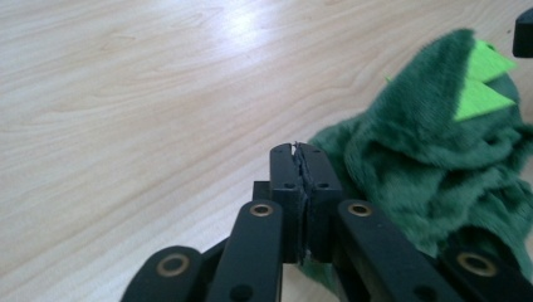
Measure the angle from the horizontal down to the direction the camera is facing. 60°.
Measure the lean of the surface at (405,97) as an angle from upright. 51°.
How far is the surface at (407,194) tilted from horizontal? 28°.
